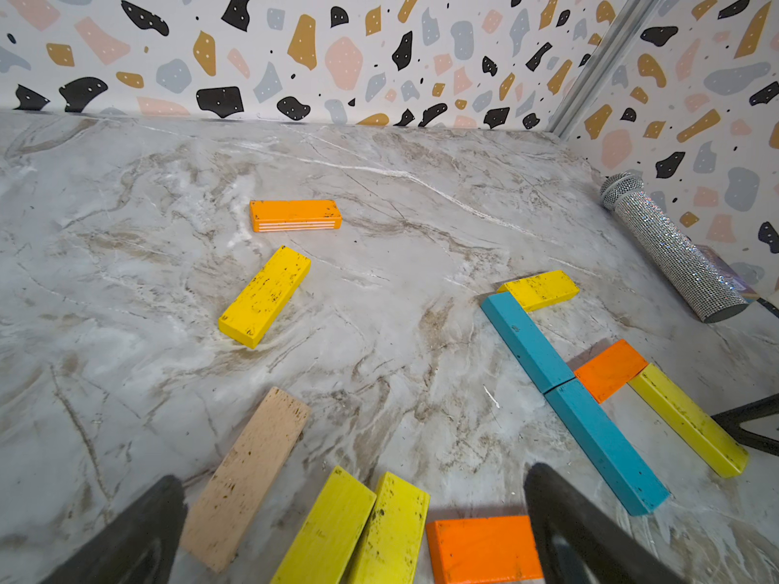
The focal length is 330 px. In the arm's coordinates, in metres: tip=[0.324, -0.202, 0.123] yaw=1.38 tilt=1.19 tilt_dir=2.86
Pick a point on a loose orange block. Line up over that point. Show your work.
Loose orange block: pixel (482, 549)
Spot straight below the gripper: (300, 539)
Error right in the image ≈ 0.103 m
Error up in the image ≈ -0.001 m
Image right, in the arm's axes = (cos(yaw), sin(yaw)) = (cos(1.38), sin(1.38)) = (0.190, 0.982)
Image up, in the arm's axes = (-sin(yaw), cos(yaw)) = (-0.982, 0.190)
Move = error right × image right + error up × image up = 0.103 × (0.190, 0.982) + (-0.001) × (-0.982, 0.190) = (0.021, 0.101) m
New position = tip + move = (0.324, -0.202) + (0.021, 0.101) = (0.345, -0.101) m
Length of the move = √(0.021² + 0.101²) = 0.103 m
Already lined up (within 0.02 m)? 0.103 ≥ 0.02, so no
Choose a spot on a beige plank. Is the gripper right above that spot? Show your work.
Beige plank: pixel (247, 481)
Spot straight below the gripper: (300, 539)
Error right in the image ≈ -0.031 m
Error up in the image ≈ 0.025 m
Image right, in the arm's axes = (cos(yaw), sin(yaw)) = (cos(1.38), sin(1.38)) = (0.190, 0.982)
Image up, in the arm's axes = (-sin(yaw), cos(yaw)) = (-0.982, 0.190)
Move = error right × image right + error up × image up = -0.031 × (0.190, 0.982) + 0.025 × (-0.982, 0.190) = (-0.030, -0.026) m
New position = tip + move = (0.324, -0.202) + (-0.030, -0.026) = (0.294, -0.228) m
Length of the move = √((-0.030)² + (-0.026)²) = 0.040 m
Lined up (within 0.02 m)? 0.040 ≥ 0.02, so no
